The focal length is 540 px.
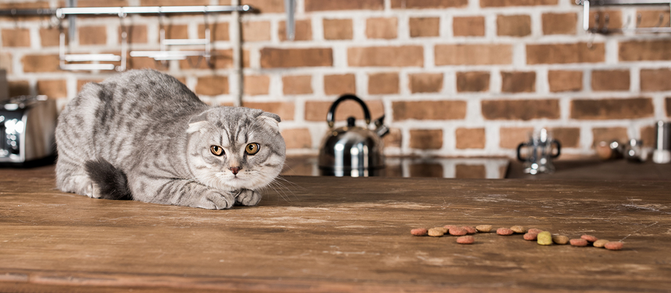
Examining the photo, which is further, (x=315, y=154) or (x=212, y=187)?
(x=315, y=154)

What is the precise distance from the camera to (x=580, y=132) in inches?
77.9

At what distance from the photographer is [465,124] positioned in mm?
2030

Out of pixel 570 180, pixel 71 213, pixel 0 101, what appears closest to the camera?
pixel 71 213

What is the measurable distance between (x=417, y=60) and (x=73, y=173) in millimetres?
1232

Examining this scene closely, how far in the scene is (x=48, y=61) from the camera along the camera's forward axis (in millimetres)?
2194

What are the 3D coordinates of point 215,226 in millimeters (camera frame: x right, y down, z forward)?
(-211, 140, 946)

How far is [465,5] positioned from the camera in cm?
196

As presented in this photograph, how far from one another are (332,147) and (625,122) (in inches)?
42.2

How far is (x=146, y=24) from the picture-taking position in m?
2.12

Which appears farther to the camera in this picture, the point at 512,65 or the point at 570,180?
the point at 512,65

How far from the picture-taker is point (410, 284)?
2.17 ft

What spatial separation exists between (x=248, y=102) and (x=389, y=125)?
22.1 inches

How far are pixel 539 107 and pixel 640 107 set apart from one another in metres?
0.34

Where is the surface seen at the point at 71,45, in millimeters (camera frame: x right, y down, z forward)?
(-1062, -404, 2171)

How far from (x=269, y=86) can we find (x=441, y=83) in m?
0.66

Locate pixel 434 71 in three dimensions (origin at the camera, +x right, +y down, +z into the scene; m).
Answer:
(0.37, -0.28, 2.01)

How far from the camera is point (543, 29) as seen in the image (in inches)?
76.0

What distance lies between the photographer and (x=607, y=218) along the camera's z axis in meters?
0.99

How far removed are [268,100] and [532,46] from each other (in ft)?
3.29

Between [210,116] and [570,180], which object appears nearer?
[210,116]

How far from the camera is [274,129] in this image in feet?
3.86

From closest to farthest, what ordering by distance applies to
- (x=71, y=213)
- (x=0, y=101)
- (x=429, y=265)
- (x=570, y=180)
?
(x=429, y=265)
(x=71, y=213)
(x=570, y=180)
(x=0, y=101)
